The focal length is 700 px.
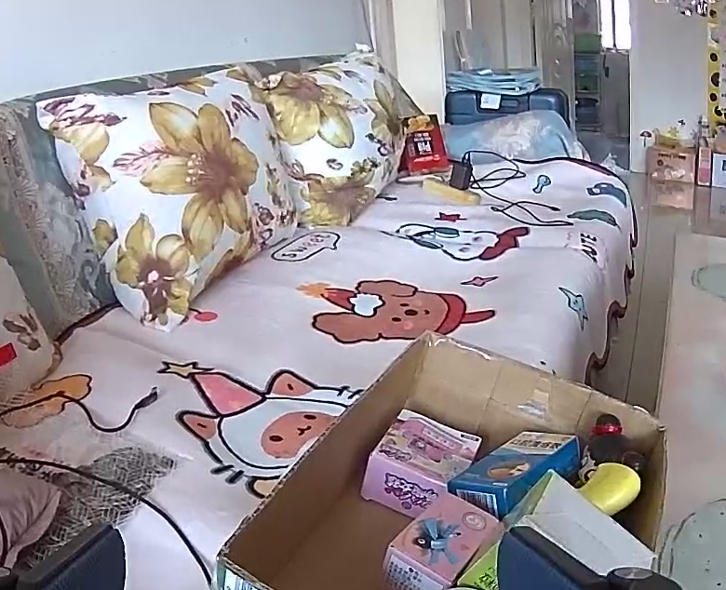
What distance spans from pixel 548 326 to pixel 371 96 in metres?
0.811

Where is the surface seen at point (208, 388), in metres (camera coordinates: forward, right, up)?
(0.720, -0.163, -0.098)

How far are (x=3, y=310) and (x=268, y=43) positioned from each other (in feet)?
3.694

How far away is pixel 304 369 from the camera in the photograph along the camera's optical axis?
77.1 centimetres

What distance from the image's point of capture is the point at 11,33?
39.57 inches

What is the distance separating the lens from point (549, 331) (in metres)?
0.870

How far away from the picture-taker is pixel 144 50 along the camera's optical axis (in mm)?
1280

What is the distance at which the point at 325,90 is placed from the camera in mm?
1404

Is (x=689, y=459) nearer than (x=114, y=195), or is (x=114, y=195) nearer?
(x=689, y=459)

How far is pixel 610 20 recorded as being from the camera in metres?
3.998

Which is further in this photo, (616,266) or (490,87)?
(490,87)

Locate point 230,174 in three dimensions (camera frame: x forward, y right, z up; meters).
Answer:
(1.062, -0.205, 0.191)

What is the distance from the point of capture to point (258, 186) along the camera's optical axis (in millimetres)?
1144

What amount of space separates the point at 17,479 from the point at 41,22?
2.882 feet

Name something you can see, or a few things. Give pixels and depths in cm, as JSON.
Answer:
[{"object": "cardboard box", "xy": [326, 513], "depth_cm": 38.6}]

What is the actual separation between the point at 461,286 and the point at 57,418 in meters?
0.622

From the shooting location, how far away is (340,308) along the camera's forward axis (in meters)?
0.959

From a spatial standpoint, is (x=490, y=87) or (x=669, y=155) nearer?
(x=490, y=87)
